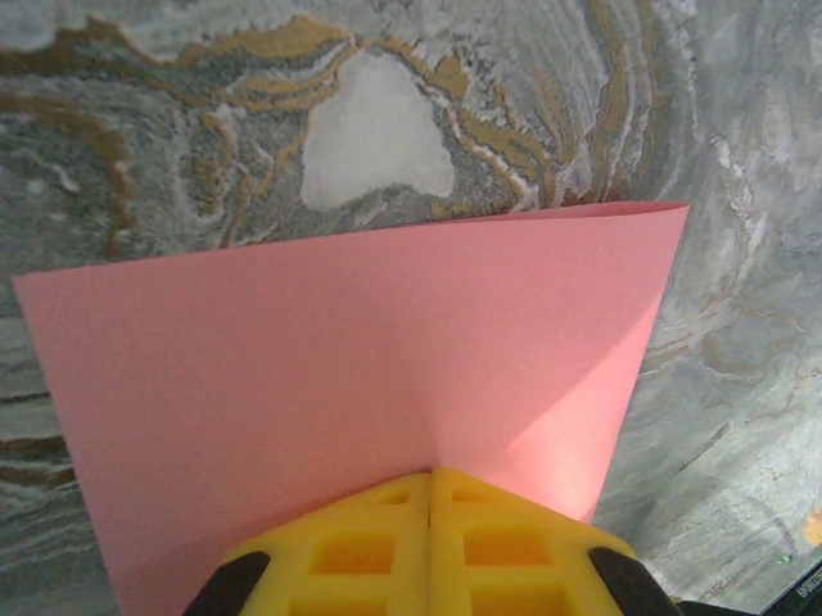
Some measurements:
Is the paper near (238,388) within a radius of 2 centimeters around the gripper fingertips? No.
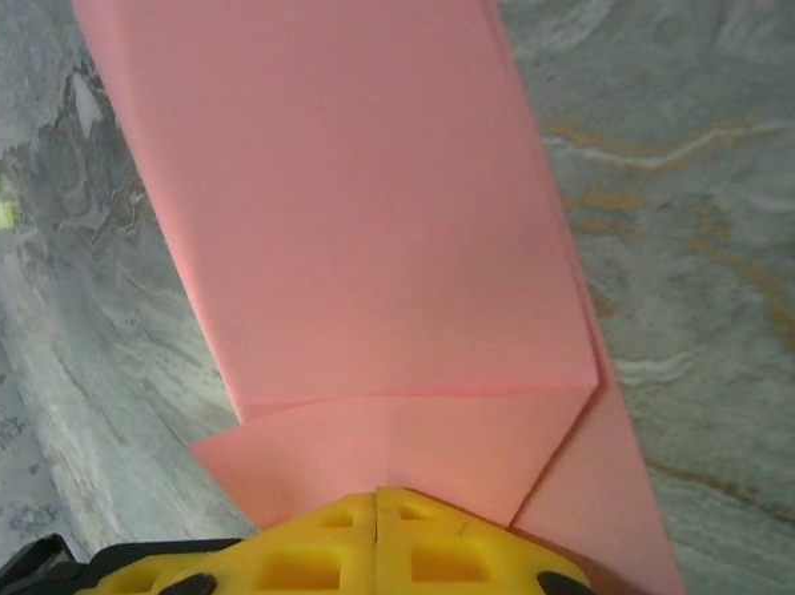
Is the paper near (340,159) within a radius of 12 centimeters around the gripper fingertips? Yes.
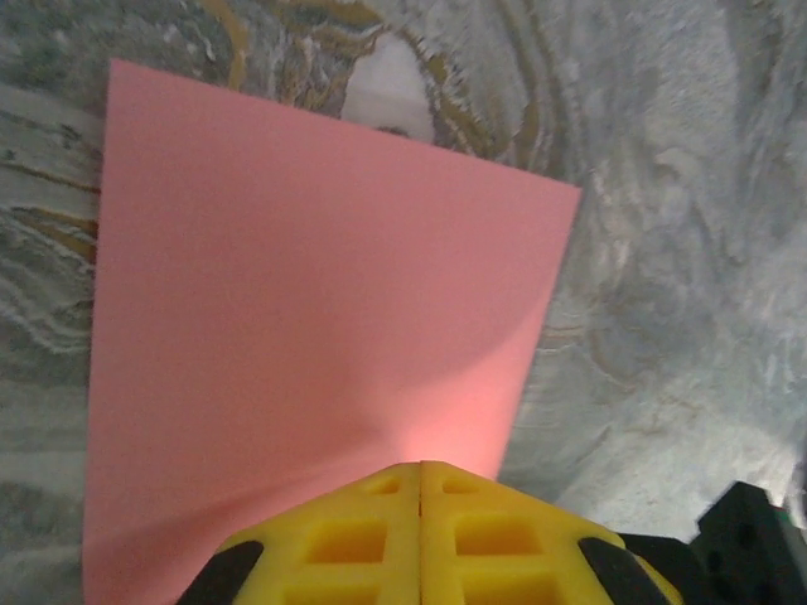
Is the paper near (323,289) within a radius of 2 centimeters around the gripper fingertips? No.
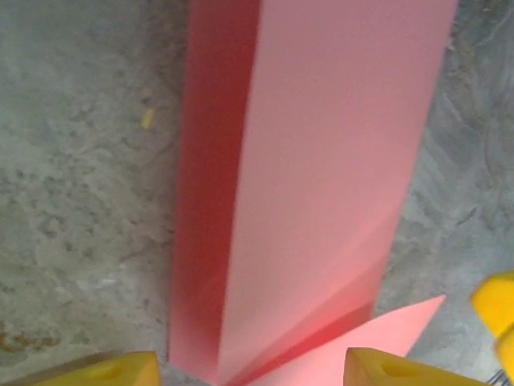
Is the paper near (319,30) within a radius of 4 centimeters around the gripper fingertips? No.
